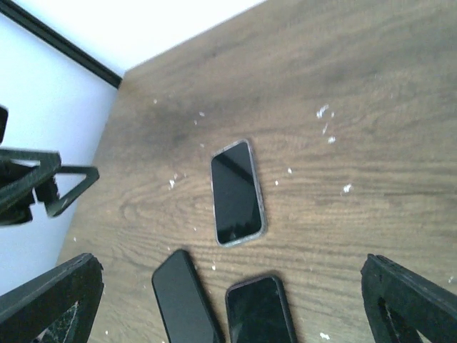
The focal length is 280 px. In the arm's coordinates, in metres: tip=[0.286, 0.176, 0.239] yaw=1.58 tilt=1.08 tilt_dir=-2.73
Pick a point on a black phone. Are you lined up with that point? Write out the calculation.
Black phone: pixel (259, 316)
Spot straight below the gripper: (377, 306)
Offset right in the picture ≈ -0.120 m
Offset up in the picture ≈ -0.007 m
Picture right, in the arm's axes = (cos(yaw), sin(yaw)) = (cos(1.58), sin(1.58)) = (-0.009, 1.000)
Picture up, in the arm's axes = (-sin(yaw), cos(yaw)) = (-1.000, -0.009)
Move = offset right * picture right + offset up * picture up = -0.120 * (-0.009, 1.000) + (-0.007) * (-1.000, -0.009) = (0.008, -0.120) m
New position = tip + move = (0.286, 0.176) + (0.008, -0.120) = (0.294, 0.056) m
Distance to move = sqrt(0.008^2 + (-0.120)^2) = 0.120 m
Lined up (within 0.02 m)? 0.120 >= 0.02, so no
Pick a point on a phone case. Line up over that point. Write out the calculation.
Phone case: pixel (181, 254)
Spot straight below the gripper: (377, 306)
Offset right in the picture ≈ -0.244 m
Offset up in the picture ≈ 0.075 m
Picture right, in the arm's axes = (cos(yaw), sin(yaw)) = (cos(1.58), sin(1.58)) = (-0.009, 1.000)
Picture up, in the arm's axes = (-sin(yaw), cos(yaw)) = (-1.000, -0.009)
Move = offset right * picture right + offset up * picture up = -0.244 * (-0.009, 1.000) + 0.075 * (-1.000, -0.009) = (-0.073, -0.245) m
New position = tip + move = (0.286, 0.176) + (-0.073, -0.245) = (0.213, -0.069) m
Distance to move = sqrt((-0.073)^2 + (-0.245)^2) = 0.256 m
Lined up already (within 0.02 m)? 0.256 >= 0.02, so no
